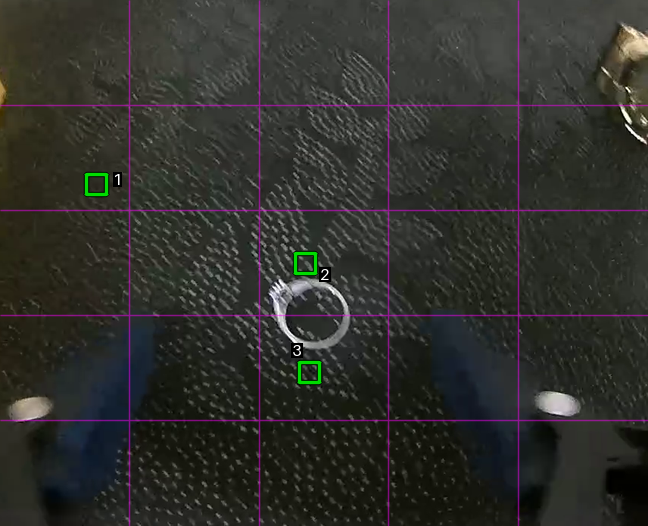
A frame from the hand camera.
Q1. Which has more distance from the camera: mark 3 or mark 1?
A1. Mark 1.

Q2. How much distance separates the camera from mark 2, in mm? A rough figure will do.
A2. 135 mm.

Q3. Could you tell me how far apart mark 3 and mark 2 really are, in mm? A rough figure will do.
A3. 32 mm.

